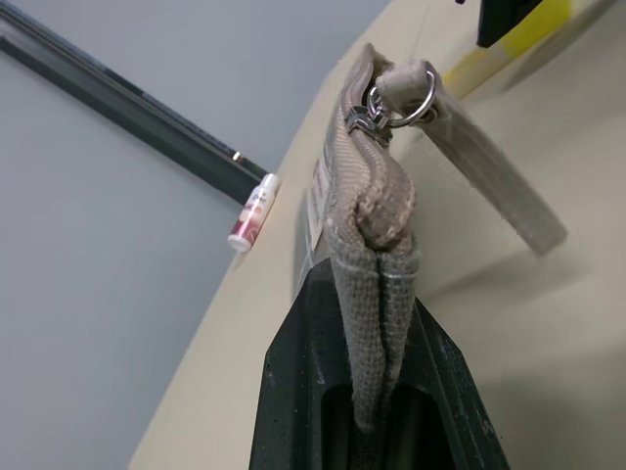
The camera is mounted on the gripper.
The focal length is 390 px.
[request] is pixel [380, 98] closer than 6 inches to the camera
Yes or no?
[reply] Yes
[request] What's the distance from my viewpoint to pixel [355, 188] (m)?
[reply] Somewhere near 0.064 meters.
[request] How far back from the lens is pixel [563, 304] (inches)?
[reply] Depth: 4.7 inches.
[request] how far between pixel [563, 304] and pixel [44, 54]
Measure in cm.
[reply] Roughly 104.8 centimeters.
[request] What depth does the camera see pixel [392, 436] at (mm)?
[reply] I'd say 61 millimeters.
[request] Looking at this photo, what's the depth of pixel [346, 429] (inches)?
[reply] Roughly 2.4 inches.
